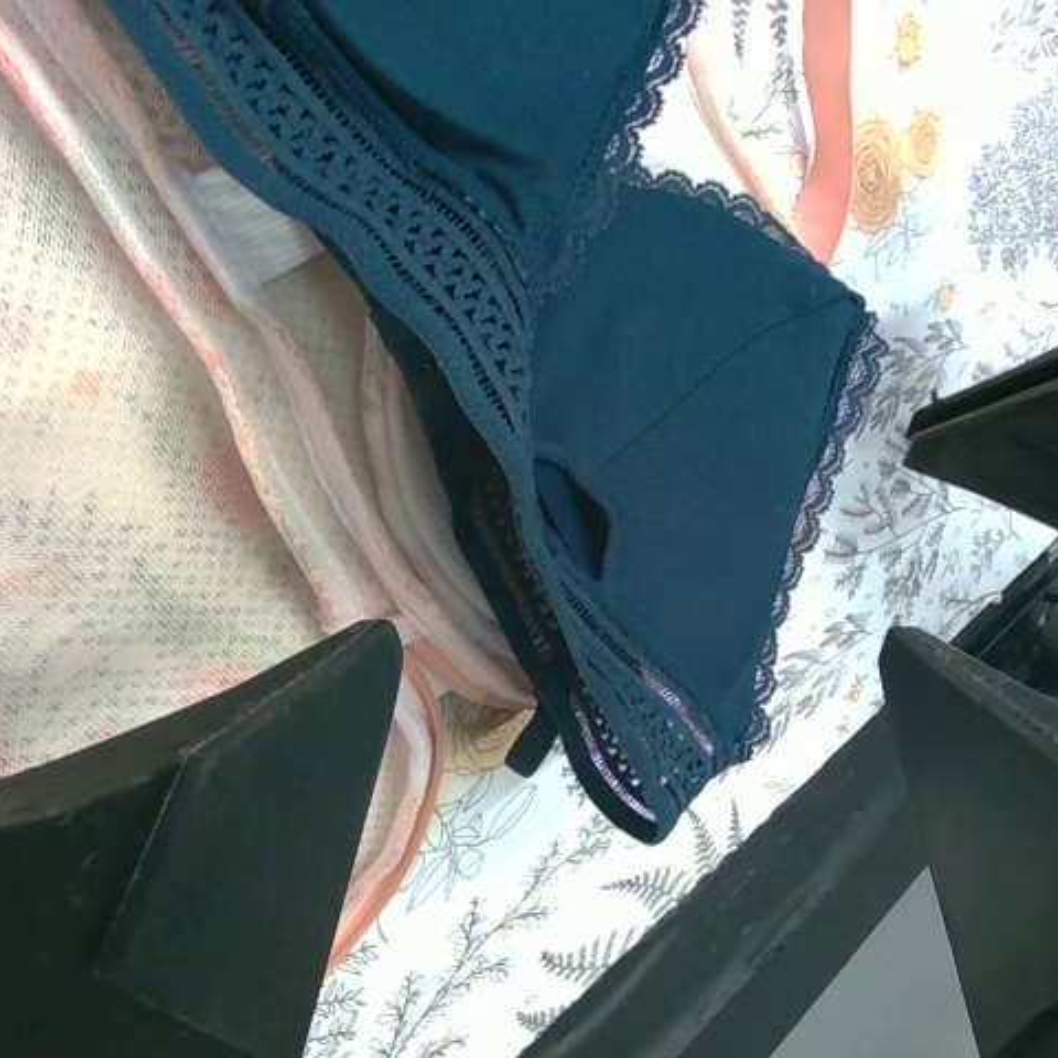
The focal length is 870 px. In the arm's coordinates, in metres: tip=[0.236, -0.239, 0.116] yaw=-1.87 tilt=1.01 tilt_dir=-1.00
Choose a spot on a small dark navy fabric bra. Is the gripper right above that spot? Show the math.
Small dark navy fabric bra: at (642, 375)
Where the gripper would land: (401, 572)
Gap right in the picture ≈ 0.051 m
Gap up in the picture ≈ 0.046 m
Picture right, in the arm's axes = (cos(yaw), sin(yaw)) = (cos(-1.87), sin(-1.87)) = (-0.295, -0.956)
Picture up, in the arm's axes = (-sin(yaw), cos(yaw)) = (0.956, -0.295)
Move = gap right × picture right + gap up × picture up = 0.051 × (-0.295, -0.956) + 0.046 × (0.956, -0.295) = (0.029, -0.062) m
Target = tip + move = (0.236, -0.239) + (0.029, -0.062) = (0.265, -0.301) m
Distance to move = √(0.029² + (-0.062)²) = 0.068 m
Lined up (within 0.02 m)? 0.068 ≥ 0.02, so no
